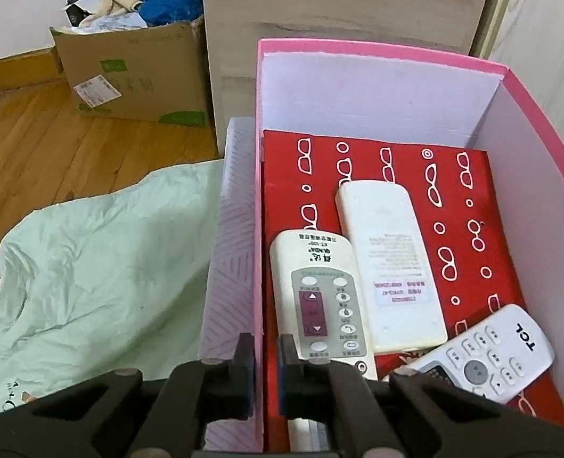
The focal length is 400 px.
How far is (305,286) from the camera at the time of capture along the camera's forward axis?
22.0 cm

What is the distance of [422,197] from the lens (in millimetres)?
299

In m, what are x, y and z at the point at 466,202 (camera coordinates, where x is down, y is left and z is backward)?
(-0.024, -0.152, -0.303)

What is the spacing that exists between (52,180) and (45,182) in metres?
0.02

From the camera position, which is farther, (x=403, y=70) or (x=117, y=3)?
(x=117, y=3)

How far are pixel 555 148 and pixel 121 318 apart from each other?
60.1 cm

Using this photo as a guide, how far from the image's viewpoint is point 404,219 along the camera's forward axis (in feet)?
0.88

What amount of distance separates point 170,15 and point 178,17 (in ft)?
0.07

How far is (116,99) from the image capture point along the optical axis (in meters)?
0.82

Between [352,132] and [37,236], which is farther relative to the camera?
[37,236]

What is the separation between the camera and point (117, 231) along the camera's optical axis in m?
0.67

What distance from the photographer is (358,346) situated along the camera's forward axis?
0.21 meters

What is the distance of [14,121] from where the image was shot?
0.90 meters

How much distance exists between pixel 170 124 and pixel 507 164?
756 millimetres

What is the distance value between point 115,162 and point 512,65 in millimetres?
814

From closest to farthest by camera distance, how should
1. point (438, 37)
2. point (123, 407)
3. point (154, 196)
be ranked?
point (123, 407), point (438, 37), point (154, 196)

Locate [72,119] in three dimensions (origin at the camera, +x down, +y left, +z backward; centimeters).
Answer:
(-28.8, 53.1, -89.2)

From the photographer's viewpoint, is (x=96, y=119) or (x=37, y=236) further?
(x=96, y=119)

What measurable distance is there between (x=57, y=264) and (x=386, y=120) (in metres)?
0.58

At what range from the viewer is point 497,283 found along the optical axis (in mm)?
265

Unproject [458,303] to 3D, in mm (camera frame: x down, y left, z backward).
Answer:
(50, -123, -254)

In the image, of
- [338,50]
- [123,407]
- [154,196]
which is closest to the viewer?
[123,407]

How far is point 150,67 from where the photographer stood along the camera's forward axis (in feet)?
2.39
